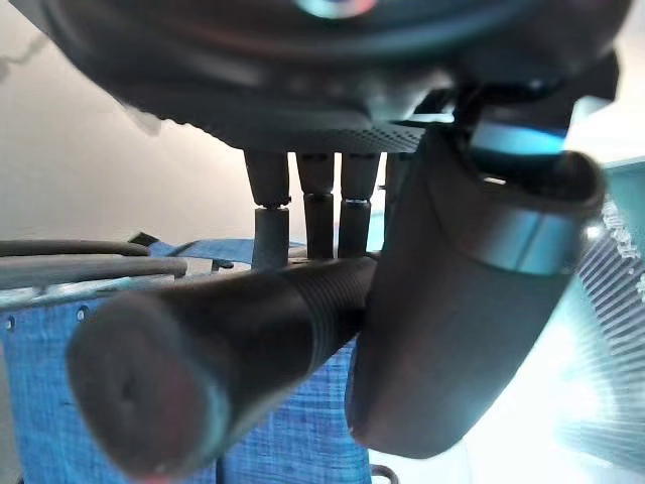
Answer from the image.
In camera coordinates, the surface at <219, 303> has a depth of 2.5 in.
The surface at <349, 303> is at a depth of 3.6 in.
From the lens, the surface at <350, 278> is about 4.0 in away.
The surface at <272, 135> appears at a camera distance of 3.3 in.
Given the surface at <249, 330> and the surface at <349, 217>, the farther one from the lens is the surface at <349, 217>.
The camera sees the surface at <272, 370> at a depth of 2.6 in.
